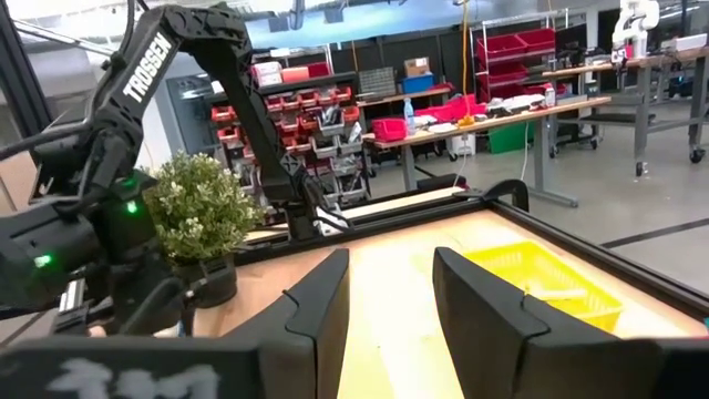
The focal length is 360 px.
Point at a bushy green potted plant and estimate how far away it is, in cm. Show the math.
Pixel: (205, 214)
Opposite edges: (165, 163), (233, 264)
Size in pixels = √((233 − 165)² + (264 − 163)²) = 122 px
True size ≈ 17.0 cm
Depth = focal length × true size / size in pixels = 360 × 17.0 / 122 = 50.2 cm
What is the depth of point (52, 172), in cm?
31.6
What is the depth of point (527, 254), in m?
0.433
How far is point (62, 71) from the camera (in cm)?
430.4
